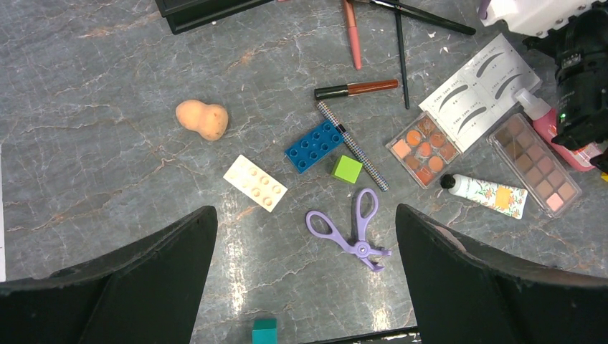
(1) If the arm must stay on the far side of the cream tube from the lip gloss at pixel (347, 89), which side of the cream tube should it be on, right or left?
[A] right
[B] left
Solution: A
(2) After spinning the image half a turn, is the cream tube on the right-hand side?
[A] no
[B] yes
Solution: A
